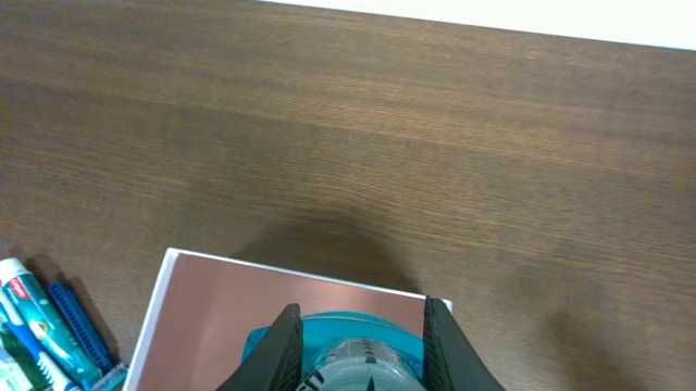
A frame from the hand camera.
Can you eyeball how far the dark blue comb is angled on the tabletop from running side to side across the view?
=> 48°
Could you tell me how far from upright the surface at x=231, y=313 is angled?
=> 89°
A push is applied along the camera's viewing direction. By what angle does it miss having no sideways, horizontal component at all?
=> 17°
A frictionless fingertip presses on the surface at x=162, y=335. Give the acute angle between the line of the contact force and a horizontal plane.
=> 2°
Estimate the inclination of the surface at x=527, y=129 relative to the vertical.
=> 90°
